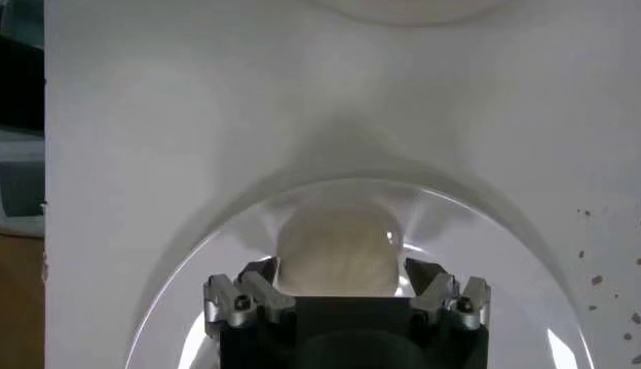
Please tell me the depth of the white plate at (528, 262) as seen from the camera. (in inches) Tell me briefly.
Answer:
Seen from the camera, the white plate at (528, 262) lies at a depth of 8.9 in.
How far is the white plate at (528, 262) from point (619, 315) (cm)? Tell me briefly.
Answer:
The 3D distance between the white plate at (528, 262) and point (619, 315) comes to 9.5 cm.
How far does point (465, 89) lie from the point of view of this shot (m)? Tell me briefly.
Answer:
Seen from the camera, point (465, 89) lies at a depth of 0.257 m.
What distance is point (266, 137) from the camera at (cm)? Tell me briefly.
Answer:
Looking through the camera, point (266, 137) is about 25.5 cm away.
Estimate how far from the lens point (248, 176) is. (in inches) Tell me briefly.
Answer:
The depth of point (248, 176) is 10.0 in.
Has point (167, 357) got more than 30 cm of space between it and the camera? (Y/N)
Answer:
N.
